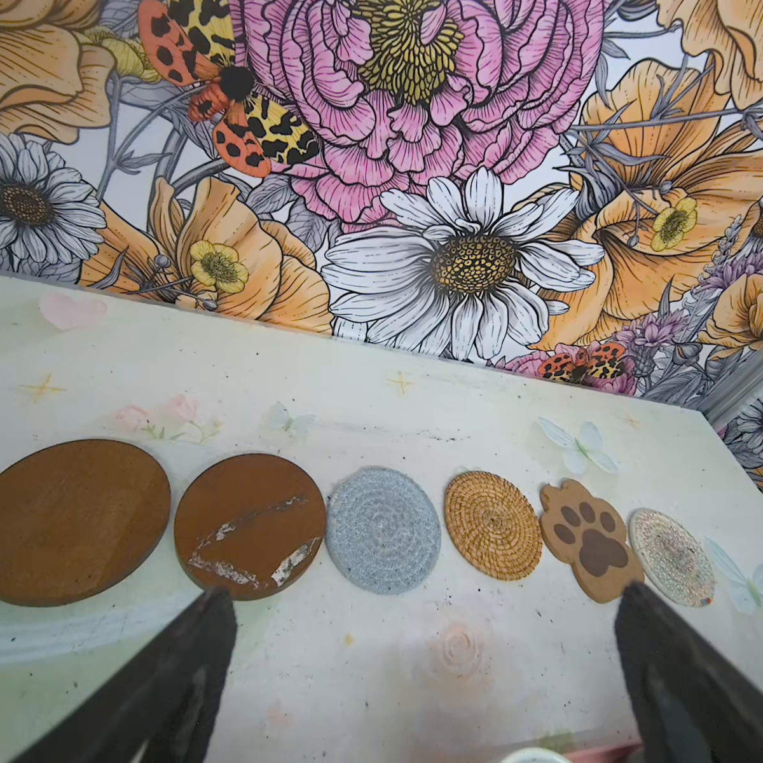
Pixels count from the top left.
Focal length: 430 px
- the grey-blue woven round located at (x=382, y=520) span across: 10.2 centimetres
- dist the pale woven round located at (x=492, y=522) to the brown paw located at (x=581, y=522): 11.3 centimetres
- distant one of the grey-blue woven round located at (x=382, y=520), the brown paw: The brown paw
